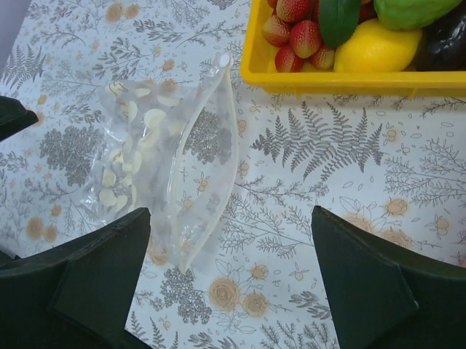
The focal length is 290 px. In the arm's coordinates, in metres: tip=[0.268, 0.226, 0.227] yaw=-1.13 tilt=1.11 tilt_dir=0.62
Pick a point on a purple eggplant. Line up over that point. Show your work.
Purple eggplant: at (442, 46)
Spot straight below the gripper: (293, 228)
Offset right in the picture: about 0.152 m
Offset up in the picture: about 0.158 m
Picture right, in the arm's axes = (cos(yaw), sin(yaw)) = (cos(-1.13), sin(-1.13)) = (0.427, -0.904)
Picture up, in the arm's axes = (-sin(yaw), cos(yaw)) = (0.904, 0.427)
Move = offset right * picture right + offset up * picture up = 0.152 * (0.427, -0.904) + 0.158 * (0.904, 0.427) = (0.208, -0.070) m
Goal = tip + move = (0.268, 0.226) + (0.208, -0.070) = (0.476, 0.156) m
Length of the move = sqrt(0.208^2 + (-0.070)^2) = 0.219 m
Lined up already (within 0.02 m)? 0.219 >= 0.02, so no
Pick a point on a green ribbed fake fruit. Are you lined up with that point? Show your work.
Green ribbed fake fruit: at (398, 14)
Spot straight below the gripper: (293, 228)
Offset right in the picture: about 0.114 m
Offset up in the picture: about 0.178 m
Picture right, in the arm's axes = (cos(yaw), sin(yaw)) = (cos(-1.13), sin(-1.13)) = (0.427, -0.904)
Picture up, in the arm's axes = (-sin(yaw), cos(yaw)) = (0.904, 0.427)
Move = offset right * picture right + offset up * picture up = 0.114 * (0.427, -0.904) + 0.178 * (0.904, 0.427) = (0.210, -0.027) m
Goal = tip + move = (0.268, 0.226) + (0.210, -0.027) = (0.478, 0.199) m
Length of the move = sqrt(0.210^2 + (-0.027)^2) = 0.212 m
Lined up (within 0.02 m)? 0.212 >= 0.02, so no
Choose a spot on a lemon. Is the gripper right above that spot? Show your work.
Lemon: at (376, 49)
Spot straight below the gripper: (293, 228)
Offset right in the picture: about 0.099 m
Offset up in the picture: about 0.171 m
Picture right, in the arm's axes = (cos(yaw), sin(yaw)) = (cos(-1.13), sin(-1.13)) = (0.427, -0.904)
Picture up, in the arm's axes = (-sin(yaw), cos(yaw)) = (0.904, 0.427)
Move = offset right * picture right + offset up * picture up = 0.099 * (0.427, -0.904) + 0.171 * (0.904, 0.427) = (0.197, -0.016) m
Goal = tip + move = (0.268, 0.226) + (0.197, -0.016) = (0.465, 0.210) m
Length of the move = sqrt(0.197^2 + (-0.016)^2) = 0.198 m
Lined up (within 0.02 m)? 0.198 >= 0.02, so no
